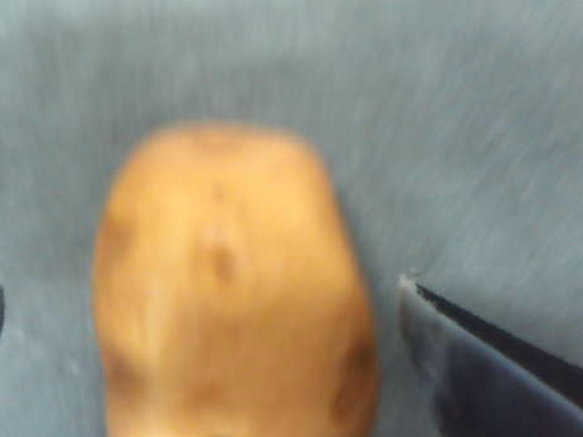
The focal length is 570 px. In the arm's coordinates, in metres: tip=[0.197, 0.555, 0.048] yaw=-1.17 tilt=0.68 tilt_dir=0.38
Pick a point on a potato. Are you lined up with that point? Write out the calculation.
Potato: pixel (233, 300)
Where the gripper would land if it went straight down: (210, 293)
Offset right in the picture ≈ 0.004 m
Offset up in the picture ≈ -0.004 m
Picture right, in the arm's axes = (cos(yaw), sin(yaw)) = (cos(-1.17), sin(-1.17)) = (0.390, -0.921)
Picture up, in the arm's axes = (-sin(yaw), cos(yaw)) = (0.921, 0.390)
Move = offset right × picture right + offset up × picture up = 0.004 × (0.390, -0.921) + (-0.004) × (0.921, 0.390) = (-0.002, -0.005) m
New position = tip + move = (0.197, 0.555) + (-0.002, -0.005) = (0.195, 0.550) m
Length of the move = √((-0.002)² + (-0.005)²) = 0.005 m
Lined up (within 0.02 m)? 0.005 < 0.02, so yes
